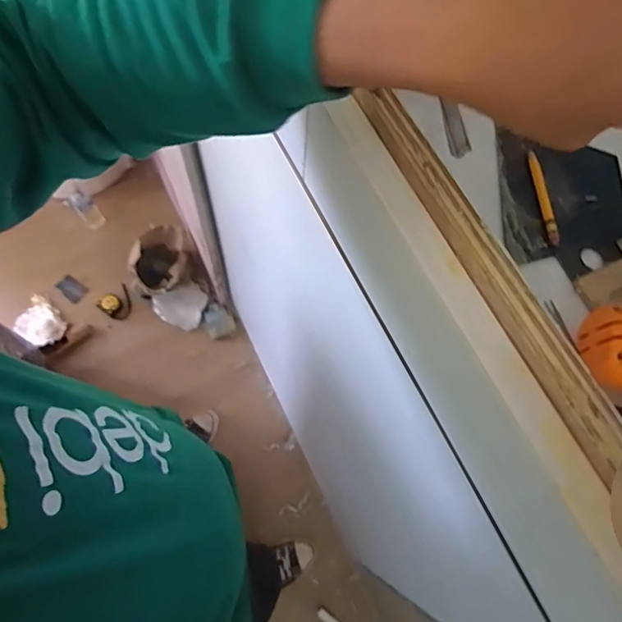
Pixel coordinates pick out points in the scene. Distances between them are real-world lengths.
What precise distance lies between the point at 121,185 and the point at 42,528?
169.3cm

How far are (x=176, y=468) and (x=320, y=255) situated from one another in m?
0.969

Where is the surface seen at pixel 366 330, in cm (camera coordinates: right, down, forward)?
(14.9, 5.2, 131.7)

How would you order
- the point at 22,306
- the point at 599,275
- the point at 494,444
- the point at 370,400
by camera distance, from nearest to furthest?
the point at 494,444 → the point at 599,275 → the point at 370,400 → the point at 22,306

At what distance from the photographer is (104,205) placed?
1738mm

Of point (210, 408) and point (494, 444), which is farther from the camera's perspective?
point (210, 408)

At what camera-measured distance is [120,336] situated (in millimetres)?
1579

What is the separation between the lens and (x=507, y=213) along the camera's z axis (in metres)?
0.385

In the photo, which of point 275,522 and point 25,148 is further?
point 275,522

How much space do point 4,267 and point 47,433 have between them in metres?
1.683

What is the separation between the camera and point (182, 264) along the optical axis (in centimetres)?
160.0

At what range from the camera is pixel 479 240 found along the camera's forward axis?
0.266m

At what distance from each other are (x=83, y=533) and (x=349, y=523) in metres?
1.157

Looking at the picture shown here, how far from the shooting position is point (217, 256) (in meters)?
1.398

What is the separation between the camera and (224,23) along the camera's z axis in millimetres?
209

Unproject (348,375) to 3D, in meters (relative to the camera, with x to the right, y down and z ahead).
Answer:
(0.104, 0.179, 1.360)

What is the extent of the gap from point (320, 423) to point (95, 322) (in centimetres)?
79.2

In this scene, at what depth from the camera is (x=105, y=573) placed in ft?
0.947

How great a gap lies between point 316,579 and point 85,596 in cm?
124.3

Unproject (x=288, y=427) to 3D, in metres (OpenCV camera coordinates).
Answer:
(-0.069, 0.355, 1.496)

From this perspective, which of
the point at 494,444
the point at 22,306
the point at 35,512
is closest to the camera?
the point at 35,512

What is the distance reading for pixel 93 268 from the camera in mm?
1683
